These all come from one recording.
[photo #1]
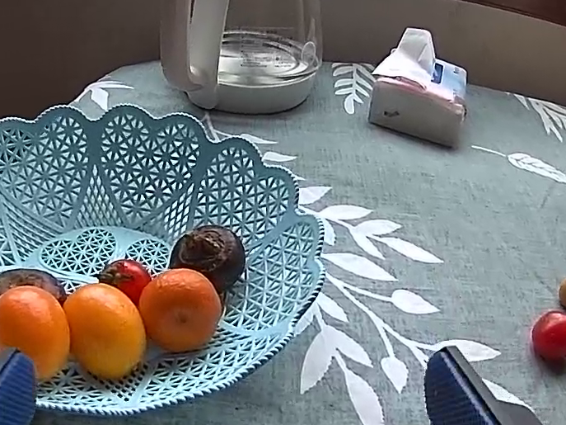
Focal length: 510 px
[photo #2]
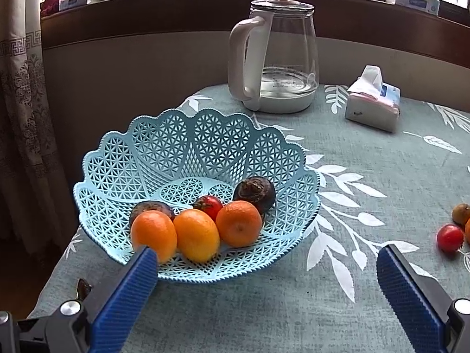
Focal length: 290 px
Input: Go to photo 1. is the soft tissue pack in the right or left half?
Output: Right
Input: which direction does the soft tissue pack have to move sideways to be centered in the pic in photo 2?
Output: Left
